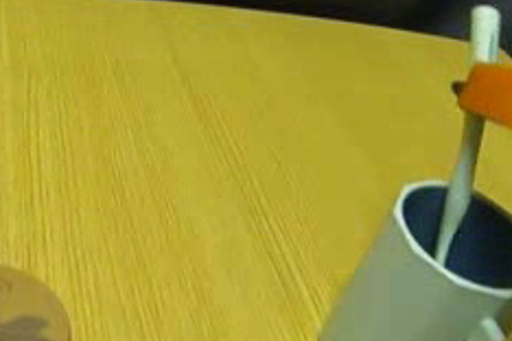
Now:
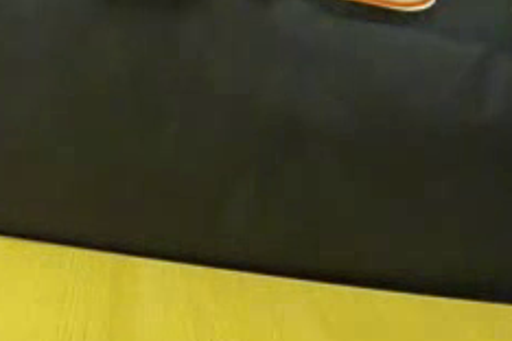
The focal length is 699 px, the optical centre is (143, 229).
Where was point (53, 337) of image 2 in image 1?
out of view
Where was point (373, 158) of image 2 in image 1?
out of view
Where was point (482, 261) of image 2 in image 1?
out of view
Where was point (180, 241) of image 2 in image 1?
out of view
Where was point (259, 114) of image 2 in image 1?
out of view
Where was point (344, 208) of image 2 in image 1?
out of view
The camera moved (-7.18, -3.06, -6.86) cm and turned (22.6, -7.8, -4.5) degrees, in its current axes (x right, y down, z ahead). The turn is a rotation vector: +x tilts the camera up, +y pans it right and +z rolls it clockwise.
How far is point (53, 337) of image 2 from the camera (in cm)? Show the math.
In image 1: out of view, so can't triangulate
Depth by eye ≈ 54.0 cm
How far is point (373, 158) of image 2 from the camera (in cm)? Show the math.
In image 1: out of view, so can't triangulate
Depth by eye ≈ 70.0 cm
